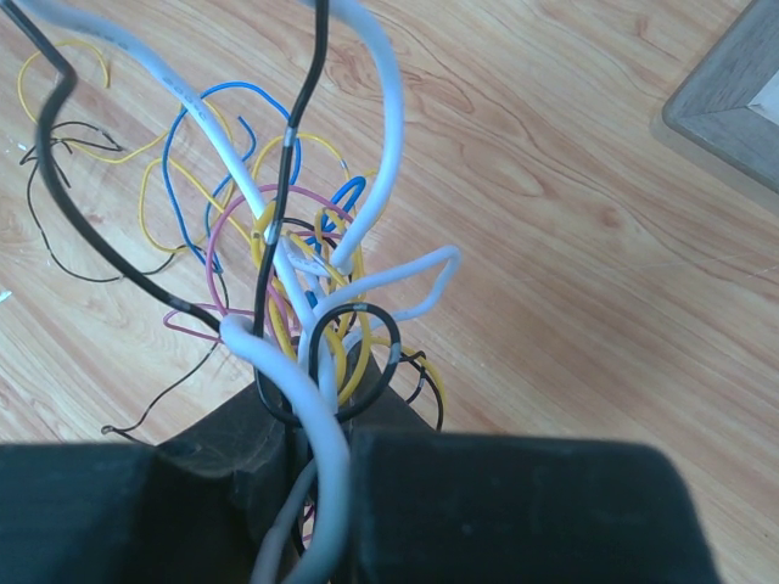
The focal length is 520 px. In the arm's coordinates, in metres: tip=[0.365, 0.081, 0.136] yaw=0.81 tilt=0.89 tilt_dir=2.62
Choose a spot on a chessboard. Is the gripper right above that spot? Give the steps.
Chessboard: pixel (765, 106)
Where the gripper would land: (399, 320)
Gap right in the picture ~ 0.144 m
Gap up in the picture ~ 0.085 m
Picture right, in the arm's axes = (cos(yaw), sin(yaw)) = (cos(0.81), sin(0.81)) = (0.689, 0.724)
Picture up, in the arm's axes = (-sin(yaw), cos(yaw)) = (-0.724, 0.689)
Move = gap right * picture right + gap up * picture up = 0.144 * (0.689, 0.724) + 0.085 * (-0.724, 0.689) = (0.038, 0.163) m
Target = tip + move = (0.365, 0.081) + (0.038, 0.163) = (0.403, 0.244) m
Distance to move = sqrt(0.038**2 + 0.163**2) = 0.167 m
Lined up (within 0.02 m)? 0.167 >= 0.02, so no
